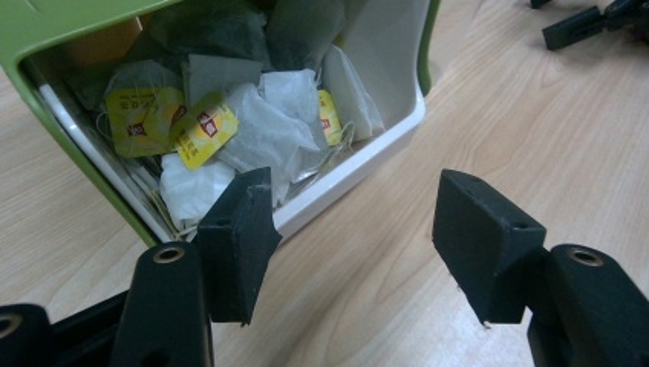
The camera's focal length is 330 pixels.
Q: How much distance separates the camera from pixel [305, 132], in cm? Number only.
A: 14.6
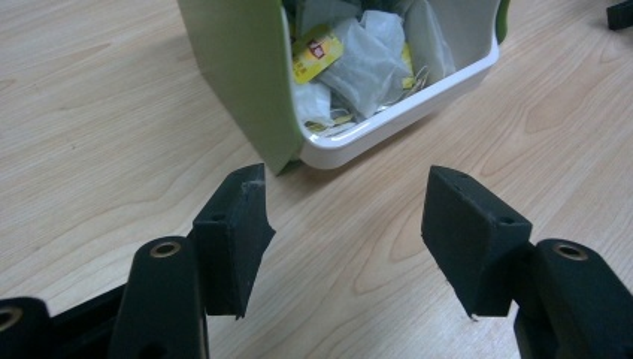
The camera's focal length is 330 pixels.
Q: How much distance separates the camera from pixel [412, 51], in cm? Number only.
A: 21.8
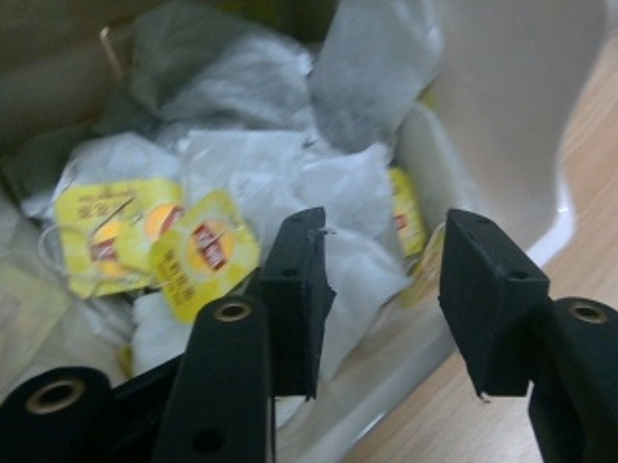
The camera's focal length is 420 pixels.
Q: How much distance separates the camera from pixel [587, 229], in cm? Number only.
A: 18.7
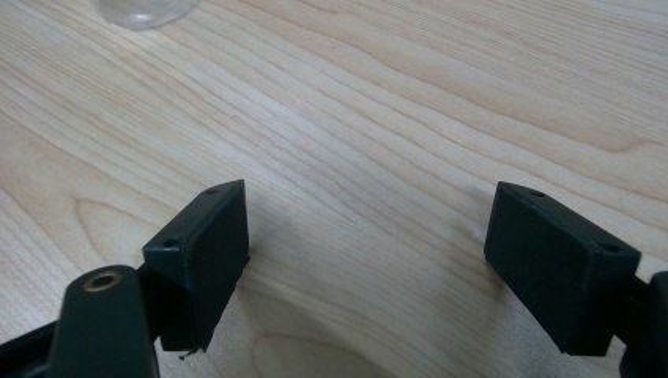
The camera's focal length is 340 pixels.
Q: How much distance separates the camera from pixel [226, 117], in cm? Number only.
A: 13.0
